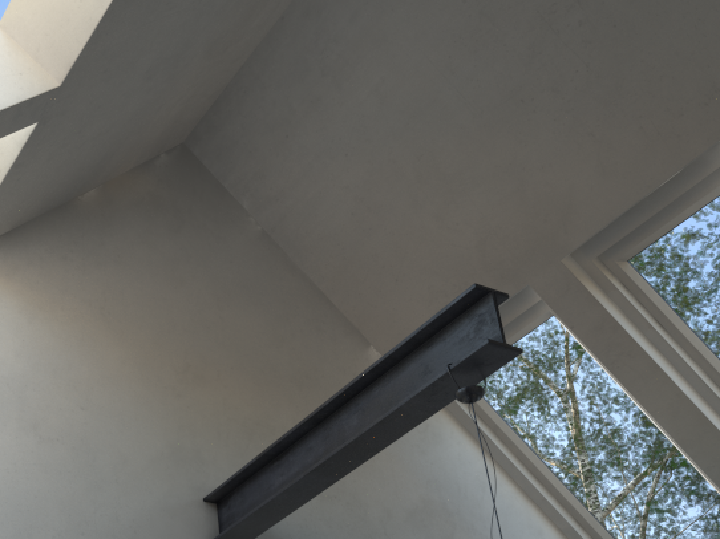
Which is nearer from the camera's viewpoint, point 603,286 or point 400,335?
point 603,286

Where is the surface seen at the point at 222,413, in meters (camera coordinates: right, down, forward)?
(-0.56, 0.59, 4.83)

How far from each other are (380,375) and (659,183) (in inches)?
59.1

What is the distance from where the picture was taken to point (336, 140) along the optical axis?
5290 millimetres

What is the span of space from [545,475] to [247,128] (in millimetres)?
2149

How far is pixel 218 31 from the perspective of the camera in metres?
4.66

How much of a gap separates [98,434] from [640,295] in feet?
7.62

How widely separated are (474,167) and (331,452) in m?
1.57

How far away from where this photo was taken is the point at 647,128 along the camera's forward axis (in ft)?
15.5

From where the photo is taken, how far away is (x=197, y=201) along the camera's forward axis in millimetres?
5475

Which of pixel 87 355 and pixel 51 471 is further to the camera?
pixel 87 355

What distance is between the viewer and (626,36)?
4.61 meters

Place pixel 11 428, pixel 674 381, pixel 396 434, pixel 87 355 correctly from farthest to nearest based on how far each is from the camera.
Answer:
pixel 674 381, pixel 87 355, pixel 11 428, pixel 396 434

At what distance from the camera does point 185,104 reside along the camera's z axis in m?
5.14

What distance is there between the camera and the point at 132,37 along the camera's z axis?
157 inches

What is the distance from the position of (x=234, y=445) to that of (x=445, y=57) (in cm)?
175

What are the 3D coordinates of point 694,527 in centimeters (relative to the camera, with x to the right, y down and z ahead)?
(149, 118, 554)

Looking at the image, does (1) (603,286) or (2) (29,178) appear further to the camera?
(1) (603,286)

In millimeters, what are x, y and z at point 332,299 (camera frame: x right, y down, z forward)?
(-126, 142, 5657)

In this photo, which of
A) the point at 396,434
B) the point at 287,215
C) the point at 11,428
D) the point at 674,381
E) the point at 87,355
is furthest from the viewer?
the point at 287,215

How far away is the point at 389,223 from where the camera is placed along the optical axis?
5.35 meters

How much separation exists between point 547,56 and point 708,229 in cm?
93

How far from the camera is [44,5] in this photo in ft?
12.1
